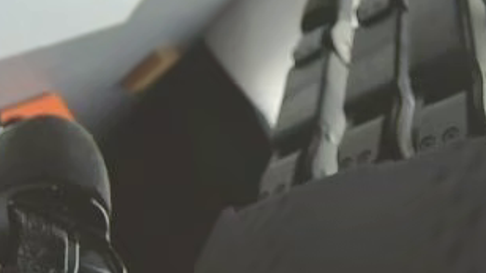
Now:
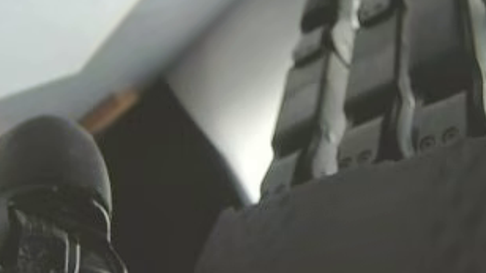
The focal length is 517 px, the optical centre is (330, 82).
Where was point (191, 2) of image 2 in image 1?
out of view
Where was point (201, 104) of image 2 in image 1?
[240, 63]
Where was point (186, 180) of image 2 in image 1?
[227, 140]
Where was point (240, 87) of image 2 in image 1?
[280, 45]
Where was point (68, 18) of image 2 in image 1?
out of view
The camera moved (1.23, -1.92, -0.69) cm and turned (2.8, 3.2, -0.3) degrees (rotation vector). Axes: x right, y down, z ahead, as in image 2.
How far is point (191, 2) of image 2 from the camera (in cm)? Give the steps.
Same point in image 1: out of view, so can't triangulate
Depth ≈ 42.5 cm
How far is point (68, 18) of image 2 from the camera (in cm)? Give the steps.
Same point in image 1: out of view, so can't triangulate
Depth ≈ 29.4 cm
